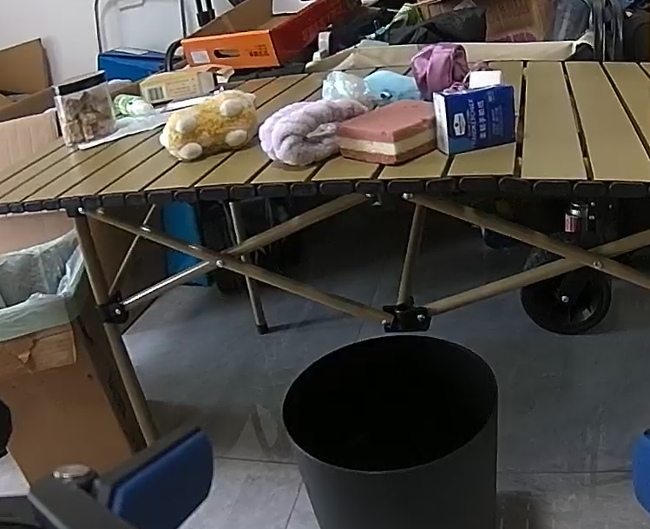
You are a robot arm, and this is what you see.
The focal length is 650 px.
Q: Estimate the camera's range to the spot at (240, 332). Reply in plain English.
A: From the viewpoint of this photo, the spot at (240, 332) is 1.316 meters away.
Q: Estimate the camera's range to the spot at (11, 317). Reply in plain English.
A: From the viewpoint of this photo, the spot at (11, 317) is 0.801 meters away.
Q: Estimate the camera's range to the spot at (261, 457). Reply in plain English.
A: From the viewpoint of this photo, the spot at (261, 457) is 0.974 meters away.
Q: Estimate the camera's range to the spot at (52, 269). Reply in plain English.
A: From the viewpoint of this photo, the spot at (52, 269) is 1.014 meters away.
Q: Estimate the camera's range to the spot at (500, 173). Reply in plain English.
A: From the viewpoint of this photo, the spot at (500, 173) is 0.505 meters away.
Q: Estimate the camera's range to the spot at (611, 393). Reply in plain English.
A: From the viewpoint of this photo, the spot at (611, 393) is 0.951 meters away.
